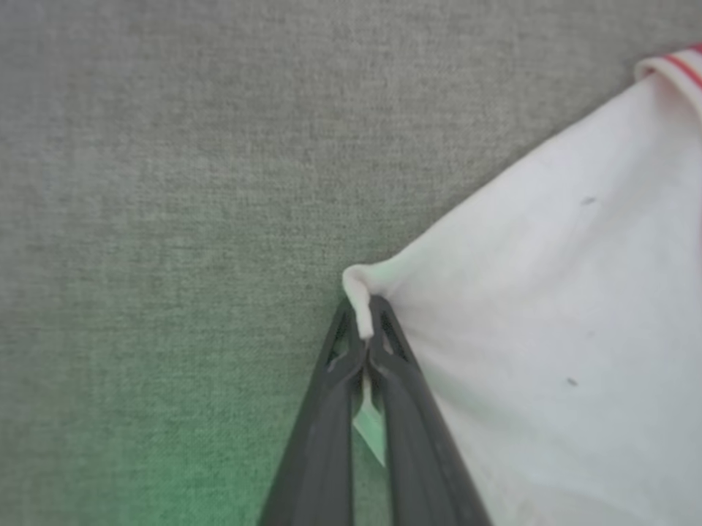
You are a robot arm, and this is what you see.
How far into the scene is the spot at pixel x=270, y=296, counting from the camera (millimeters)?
98mm.

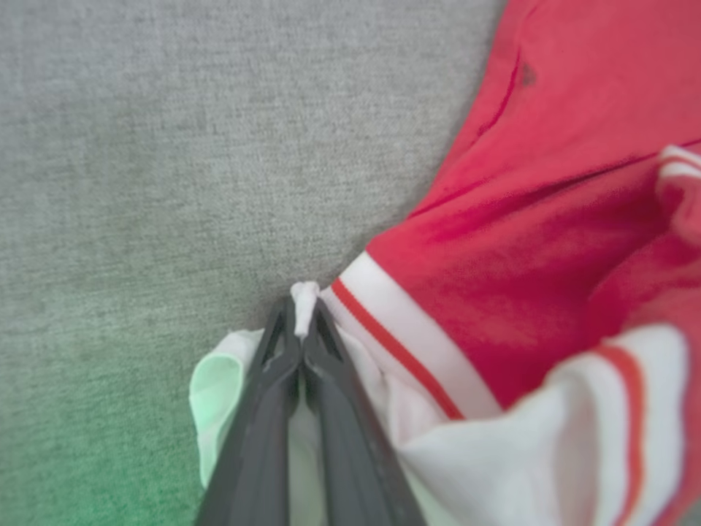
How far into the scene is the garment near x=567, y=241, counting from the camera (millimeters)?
112mm.

